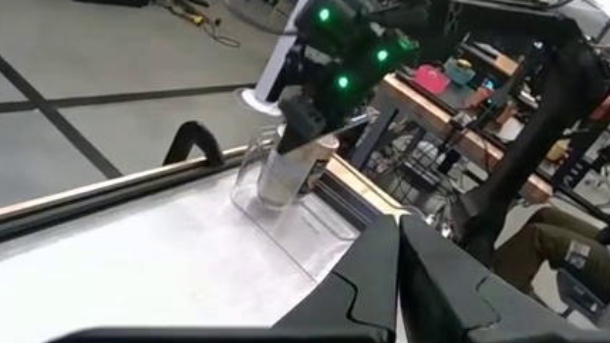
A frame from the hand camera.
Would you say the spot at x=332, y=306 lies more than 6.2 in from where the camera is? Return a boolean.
false

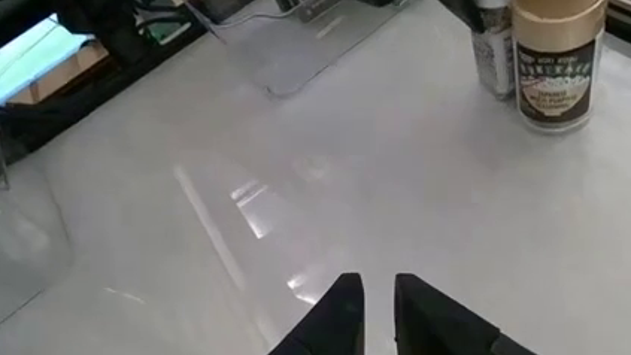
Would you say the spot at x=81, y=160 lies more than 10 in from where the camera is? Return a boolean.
true

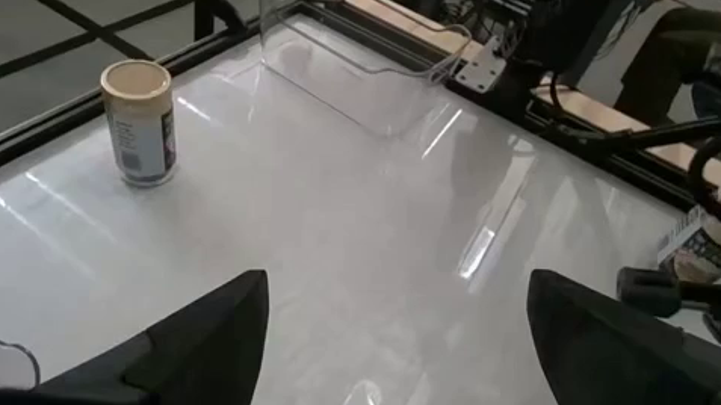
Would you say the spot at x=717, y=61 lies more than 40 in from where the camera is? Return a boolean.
true

